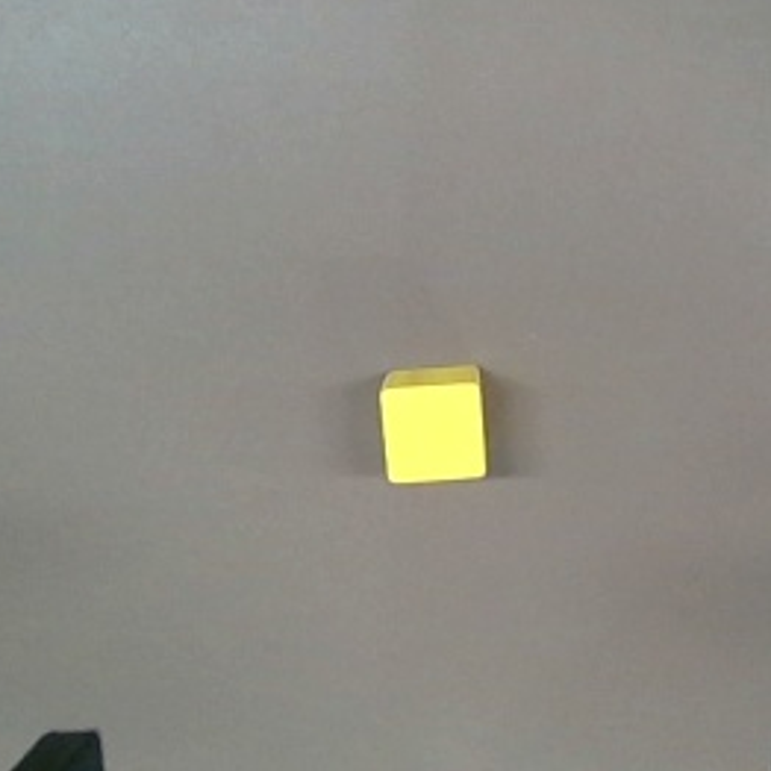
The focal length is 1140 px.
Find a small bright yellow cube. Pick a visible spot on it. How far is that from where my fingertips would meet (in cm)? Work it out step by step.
Where the fingertips would meet: pixel (450, 769), depth ≈ 16.4 cm
Small bright yellow cube: pixel (431, 407), depth ≈ 55.8 cm
Forward = object depth - fingertip depth = 55.8 - 16.4 = 39.4 cm
Right of the fingertips ≈ -3.5 cm
Down from the fingertips ≈ -3.4 cm
Distance = √(forward² + right² + down²) = √(39.4² + (-3.5)² + (-3.4)²) = 39.7 cm
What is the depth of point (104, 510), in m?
0.633
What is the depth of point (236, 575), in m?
0.640
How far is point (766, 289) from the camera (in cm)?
60.8
